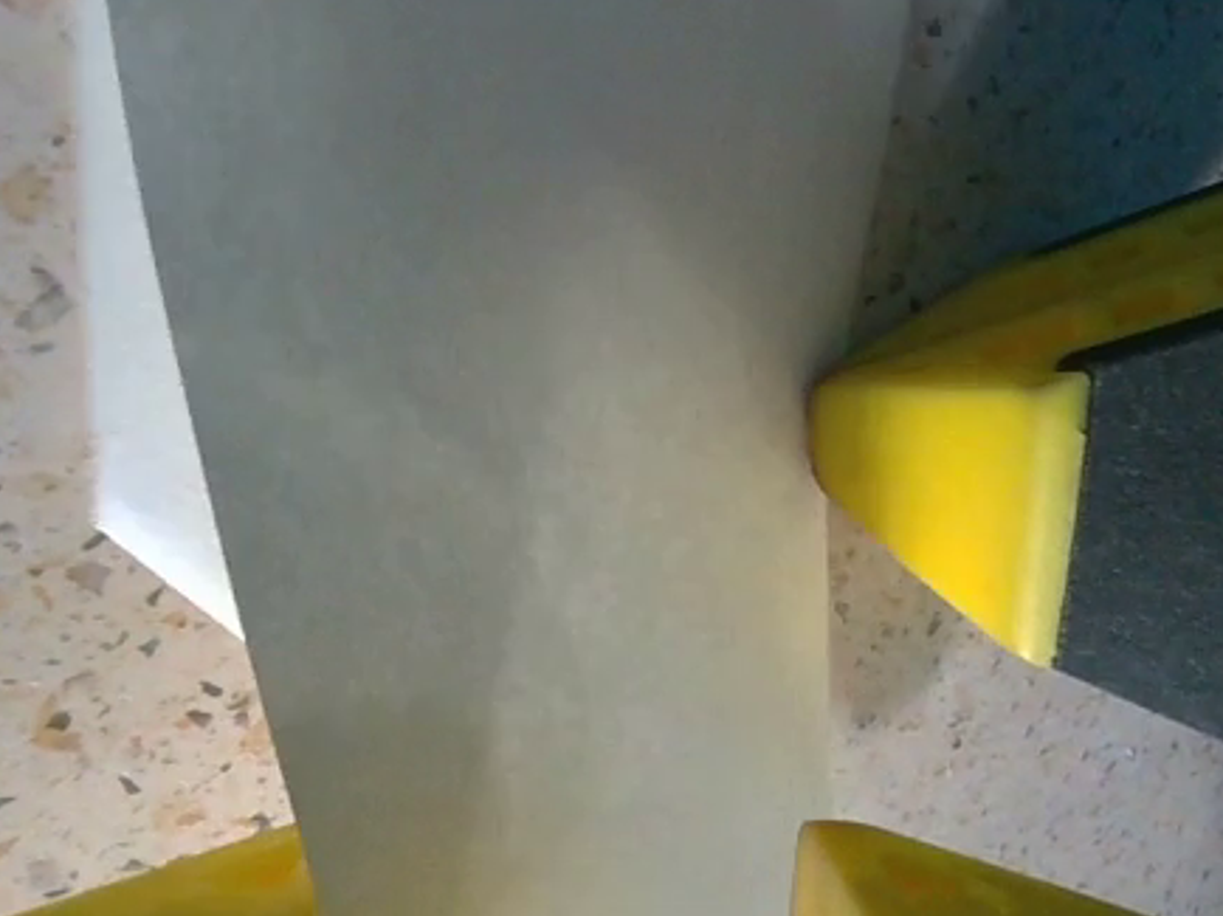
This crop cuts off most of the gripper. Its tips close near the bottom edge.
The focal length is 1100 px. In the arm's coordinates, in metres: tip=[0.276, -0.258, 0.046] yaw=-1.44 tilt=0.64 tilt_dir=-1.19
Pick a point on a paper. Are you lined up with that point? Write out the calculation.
Paper: at (505, 88)
Spot straight below the gripper: (410, 713)
Error right in the picture ≈ 0.014 m
Error up in the picture ≈ 0.064 m
Picture right, in the arm's axes = (cos(yaw), sin(yaw)) = (cos(-1.44), sin(-1.44)) = (0.130, -0.991)
Picture up, in the arm's axes = (-sin(yaw), cos(yaw)) = (0.991, 0.130)
Move = error right × picture right + error up × picture up = 0.014 × (0.130, -0.991) + 0.064 × (0.991, 0.130) = (0.065, -0.006) m
Goal = tip + move = (0.276, -0.258) + (0.065, -0.006) = (0.341, -0.264) m
Distance to move = √(0.065² + (-0.006)²) = 0.065 m
Lined up (within 0.02 m)? 0.065 ≥ 0.02, so no
